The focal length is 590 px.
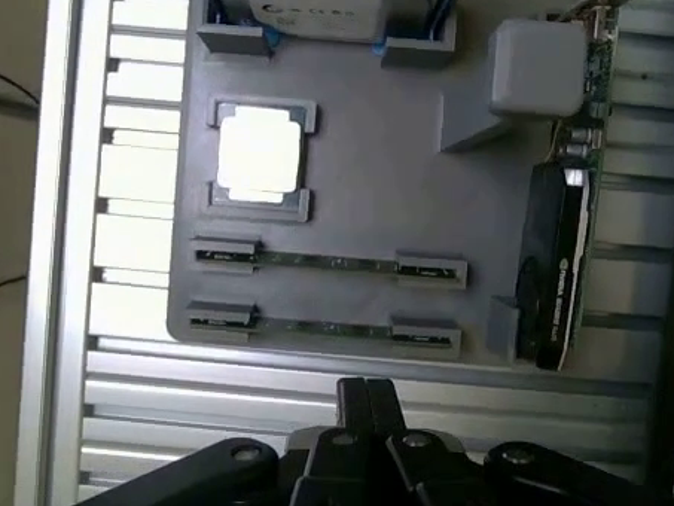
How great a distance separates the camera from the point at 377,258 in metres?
0.32

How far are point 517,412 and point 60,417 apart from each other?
0.27 metres

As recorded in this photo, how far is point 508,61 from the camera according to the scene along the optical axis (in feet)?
0.59

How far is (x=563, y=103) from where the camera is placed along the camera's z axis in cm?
18.1

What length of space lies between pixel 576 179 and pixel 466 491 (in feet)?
0.63

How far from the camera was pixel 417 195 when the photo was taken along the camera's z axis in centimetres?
31.9

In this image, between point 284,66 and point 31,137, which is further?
point 31,137

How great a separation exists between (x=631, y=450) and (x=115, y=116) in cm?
35.2

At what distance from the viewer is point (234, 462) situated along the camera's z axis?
0.10 m

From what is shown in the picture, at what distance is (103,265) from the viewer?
0.33 metres

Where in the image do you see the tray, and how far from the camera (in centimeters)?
[351,185], 31.9 centimeters

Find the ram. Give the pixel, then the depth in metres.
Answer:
(325, 329), 0.326 metres

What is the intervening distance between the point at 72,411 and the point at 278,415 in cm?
12.1

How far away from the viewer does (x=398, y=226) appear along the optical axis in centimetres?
32.0

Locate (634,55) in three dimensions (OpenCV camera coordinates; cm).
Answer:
(16.6, -11.0, 32.6)

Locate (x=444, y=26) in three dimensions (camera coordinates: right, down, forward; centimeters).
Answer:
(5.2, -10.9, 27.9)

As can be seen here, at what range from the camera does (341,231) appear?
320 mm

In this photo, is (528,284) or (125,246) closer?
(528,284)
